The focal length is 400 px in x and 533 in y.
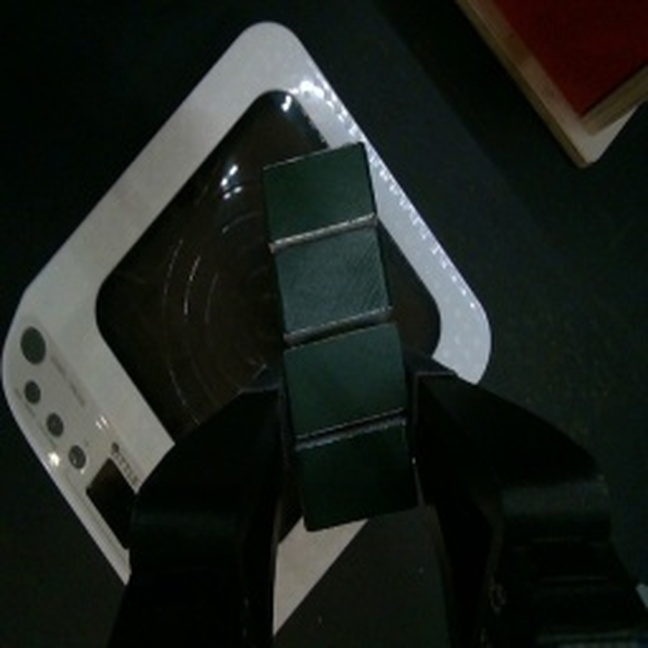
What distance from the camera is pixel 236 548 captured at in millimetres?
71

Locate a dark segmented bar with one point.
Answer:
(330, 282)

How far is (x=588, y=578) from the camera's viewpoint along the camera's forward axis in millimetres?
67

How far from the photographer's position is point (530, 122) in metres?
0.21

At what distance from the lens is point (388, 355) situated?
0.12 meters

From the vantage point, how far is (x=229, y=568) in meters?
0.07

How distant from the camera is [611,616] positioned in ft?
0.21

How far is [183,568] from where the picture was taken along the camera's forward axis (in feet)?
0.23

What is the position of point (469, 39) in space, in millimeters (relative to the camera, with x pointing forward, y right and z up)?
(212, 79, 115)

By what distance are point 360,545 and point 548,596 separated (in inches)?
5.98

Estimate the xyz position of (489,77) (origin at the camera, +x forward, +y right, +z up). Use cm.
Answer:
(21.1, 8.9, 9.9)

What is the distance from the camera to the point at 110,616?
0.678ft
